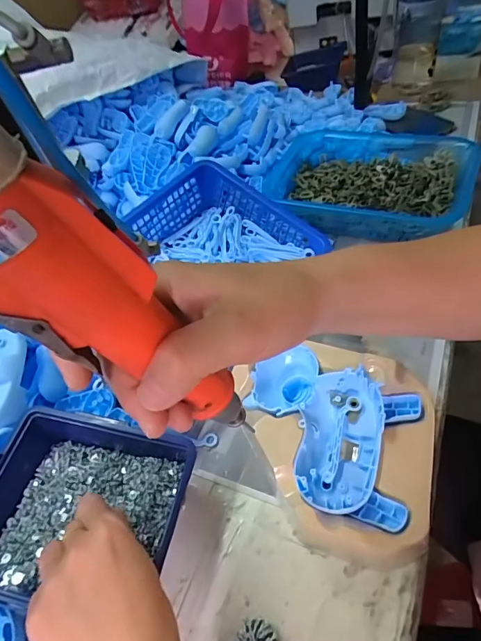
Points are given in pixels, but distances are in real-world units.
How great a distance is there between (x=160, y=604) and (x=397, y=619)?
0.18 m

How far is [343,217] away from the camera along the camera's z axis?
52.8 cm

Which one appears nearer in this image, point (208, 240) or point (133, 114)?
point (208, 240)

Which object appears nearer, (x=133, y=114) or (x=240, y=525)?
(x=240, y=525)

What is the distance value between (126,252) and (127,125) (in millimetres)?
633

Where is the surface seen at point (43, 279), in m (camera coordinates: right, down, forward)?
(-0.063, -0.013, 0.131)

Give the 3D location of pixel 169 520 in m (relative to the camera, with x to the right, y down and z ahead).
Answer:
(-0.060, 0.171, 0.351)

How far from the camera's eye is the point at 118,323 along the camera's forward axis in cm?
15.4

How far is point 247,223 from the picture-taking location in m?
0.54

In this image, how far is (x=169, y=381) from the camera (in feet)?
0.54

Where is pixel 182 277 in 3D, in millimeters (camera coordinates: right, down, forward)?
(-27, -20, 192)

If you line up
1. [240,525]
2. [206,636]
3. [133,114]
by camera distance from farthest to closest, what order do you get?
[133,114] > [240,525] > [206,636]

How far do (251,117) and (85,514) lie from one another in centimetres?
60.1

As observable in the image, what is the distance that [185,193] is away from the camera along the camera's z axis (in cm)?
53.9

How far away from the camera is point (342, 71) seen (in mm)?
857

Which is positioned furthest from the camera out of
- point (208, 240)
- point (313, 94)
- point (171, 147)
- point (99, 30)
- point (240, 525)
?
point (99, 30)

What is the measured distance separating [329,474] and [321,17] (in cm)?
96.2

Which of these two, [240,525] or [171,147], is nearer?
[240,525]

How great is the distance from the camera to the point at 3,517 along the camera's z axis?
34.9 cm

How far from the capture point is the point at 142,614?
235mm

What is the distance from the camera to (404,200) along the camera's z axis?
54.1cm

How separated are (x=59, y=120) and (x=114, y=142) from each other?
0.309ft

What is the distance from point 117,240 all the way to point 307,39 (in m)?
1.05
